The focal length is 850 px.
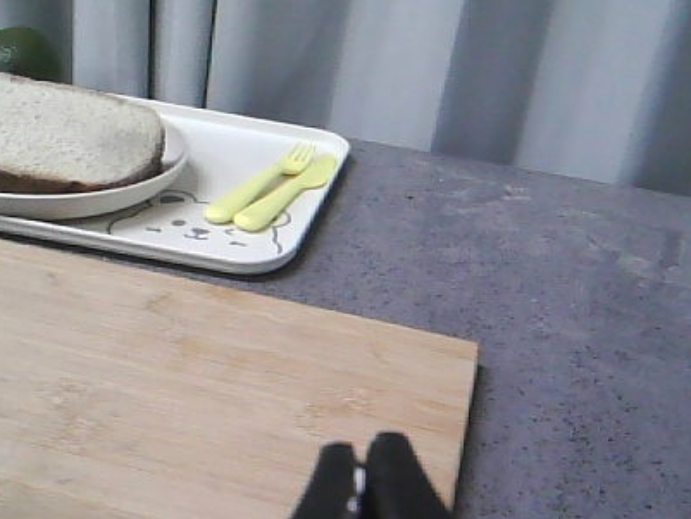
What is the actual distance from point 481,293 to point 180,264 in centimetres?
19.2

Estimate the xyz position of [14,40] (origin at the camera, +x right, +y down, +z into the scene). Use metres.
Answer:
(-0.266, -0.176, 0.692)

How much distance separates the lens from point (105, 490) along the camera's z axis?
0.33 meters

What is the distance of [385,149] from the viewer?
76.5cm

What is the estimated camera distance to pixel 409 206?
25.79 inches

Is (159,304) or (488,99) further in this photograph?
(488,99)

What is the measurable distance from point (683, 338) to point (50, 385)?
366 mm

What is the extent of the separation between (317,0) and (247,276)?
1.215 feet

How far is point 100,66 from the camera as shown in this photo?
32.18 inches

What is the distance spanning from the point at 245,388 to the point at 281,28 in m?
0.48

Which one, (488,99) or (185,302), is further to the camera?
(488,99)

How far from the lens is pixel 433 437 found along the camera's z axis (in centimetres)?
38.1

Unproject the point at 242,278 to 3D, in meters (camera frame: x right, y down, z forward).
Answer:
(-0.064, 0.012, 0.523)

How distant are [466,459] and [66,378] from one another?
188 mm

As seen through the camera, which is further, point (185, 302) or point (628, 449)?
point (185, 302)

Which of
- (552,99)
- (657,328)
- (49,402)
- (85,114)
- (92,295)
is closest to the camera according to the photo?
(49,402)

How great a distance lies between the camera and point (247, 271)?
0.52 meters

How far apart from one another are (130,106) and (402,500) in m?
0.55

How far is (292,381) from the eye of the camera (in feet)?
1.33

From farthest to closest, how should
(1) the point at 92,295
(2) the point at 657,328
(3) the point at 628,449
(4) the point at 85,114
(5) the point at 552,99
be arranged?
(5) the point at 552,99 → (4) the point at 85,114 → (2) the point at 657,328 → (1) the point at 92,295 → (3) the point at 628,449

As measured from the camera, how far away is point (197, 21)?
0.78m

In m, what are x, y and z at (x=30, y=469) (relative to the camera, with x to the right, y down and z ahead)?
(-0.124, 0.083, 0.338)

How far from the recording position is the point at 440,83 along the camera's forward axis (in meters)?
0.77
